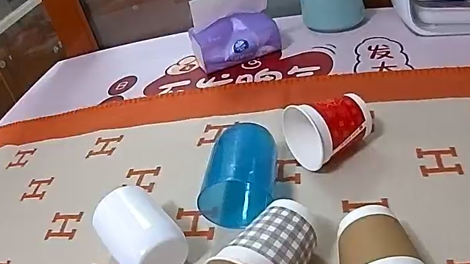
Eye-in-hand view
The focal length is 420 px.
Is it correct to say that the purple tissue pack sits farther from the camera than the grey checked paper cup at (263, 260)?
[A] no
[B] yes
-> B
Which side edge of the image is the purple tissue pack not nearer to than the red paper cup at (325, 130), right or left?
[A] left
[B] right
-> B
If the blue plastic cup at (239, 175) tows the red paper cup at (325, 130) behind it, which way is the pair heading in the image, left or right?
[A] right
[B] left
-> B
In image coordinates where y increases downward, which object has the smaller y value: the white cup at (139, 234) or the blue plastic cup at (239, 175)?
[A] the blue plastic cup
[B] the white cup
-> A
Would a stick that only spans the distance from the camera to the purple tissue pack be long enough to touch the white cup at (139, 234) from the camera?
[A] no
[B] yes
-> B
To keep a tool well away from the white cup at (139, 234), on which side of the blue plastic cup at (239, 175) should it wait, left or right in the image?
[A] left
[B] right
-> B
